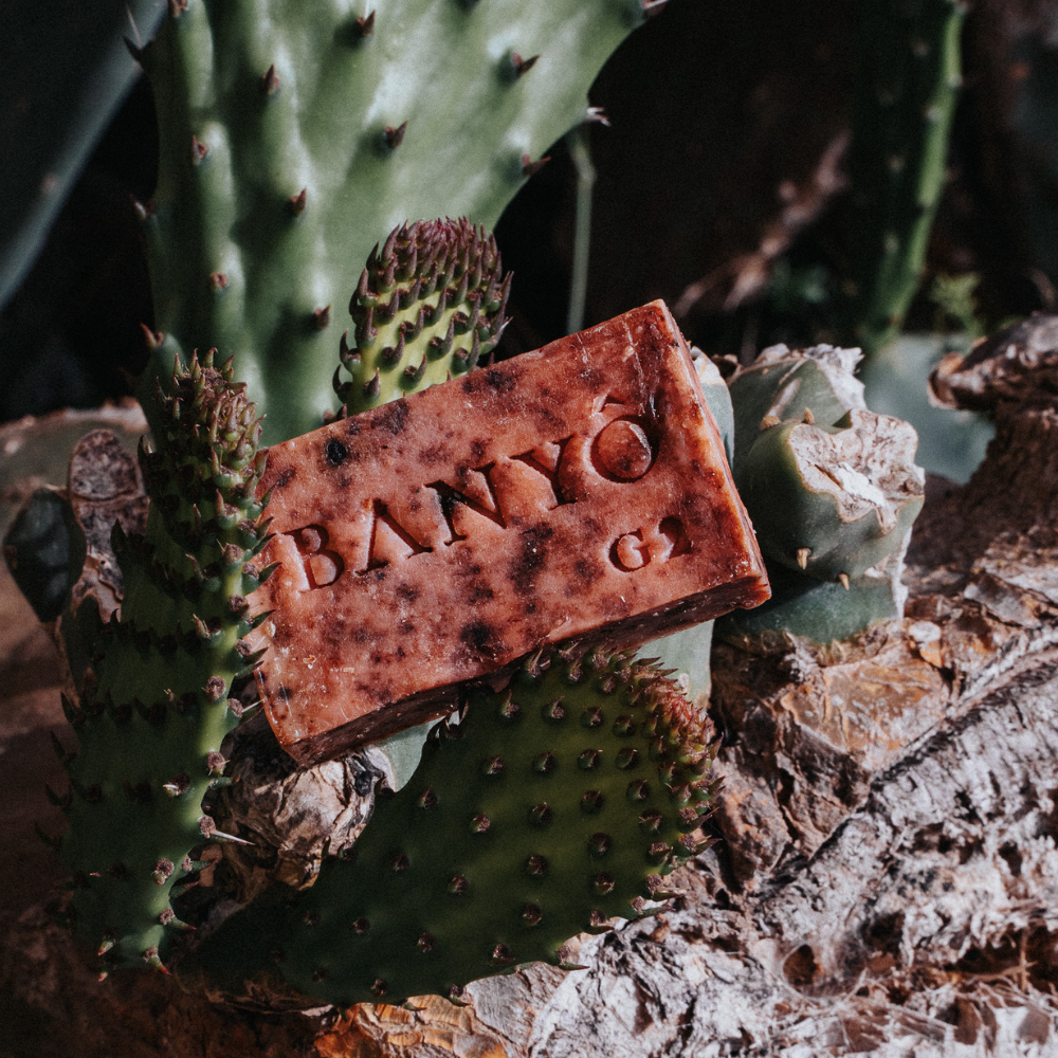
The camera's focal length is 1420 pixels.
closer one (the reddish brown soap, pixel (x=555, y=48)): the reddish brown soap
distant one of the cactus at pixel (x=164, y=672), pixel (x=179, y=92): pixel (x=179, y=92)
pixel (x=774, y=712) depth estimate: 28cm
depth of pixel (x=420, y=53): 27cm
